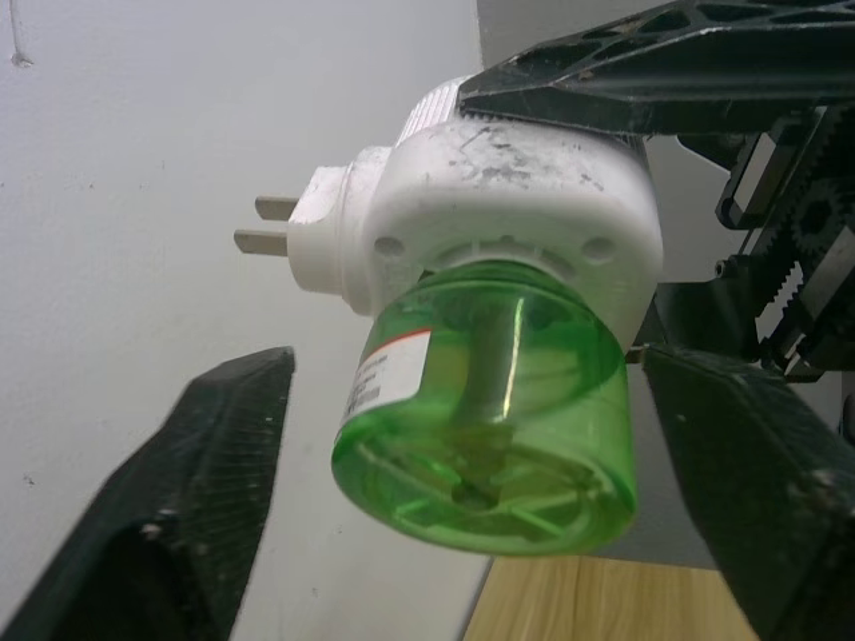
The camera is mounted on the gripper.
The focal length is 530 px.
Operator: Determine whether the translucent green liquid bottle @ (485, 441) is narrower than 2 cm. True or false?
Robot: false
Operator: How much distance separates the camera from the translucent green liquid bottle @ (485, 441)?
Robot: roughly 7.0 cm
